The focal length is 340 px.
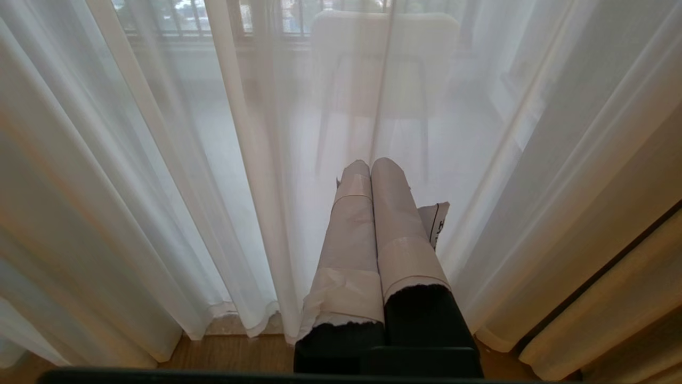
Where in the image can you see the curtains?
(160, 160)

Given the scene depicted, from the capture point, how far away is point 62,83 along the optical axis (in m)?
0.477

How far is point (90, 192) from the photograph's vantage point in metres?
0.574

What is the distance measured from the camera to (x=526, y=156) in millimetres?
601

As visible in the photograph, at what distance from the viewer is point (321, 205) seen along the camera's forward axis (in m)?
0.685

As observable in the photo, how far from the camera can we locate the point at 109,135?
555 mm

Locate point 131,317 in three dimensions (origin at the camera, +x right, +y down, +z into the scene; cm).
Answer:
(-48.1, 28.4, 77.8)

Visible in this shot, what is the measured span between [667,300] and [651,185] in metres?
0.233

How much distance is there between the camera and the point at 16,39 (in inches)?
16.65

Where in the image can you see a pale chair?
(383, 64)

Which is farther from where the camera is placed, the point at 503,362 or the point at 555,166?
the point at 503,362

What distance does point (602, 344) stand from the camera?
2.371 ft

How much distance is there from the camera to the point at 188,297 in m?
0.899

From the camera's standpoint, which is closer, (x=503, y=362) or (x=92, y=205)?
(x=92, y=205)

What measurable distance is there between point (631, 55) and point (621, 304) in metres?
0.484

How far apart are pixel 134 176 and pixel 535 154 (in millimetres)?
723

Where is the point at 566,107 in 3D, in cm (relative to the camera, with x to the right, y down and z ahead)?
(35.3, -13.4, 52.7)

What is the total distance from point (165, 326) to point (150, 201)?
0.423 meters

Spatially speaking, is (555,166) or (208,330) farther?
(208,330)
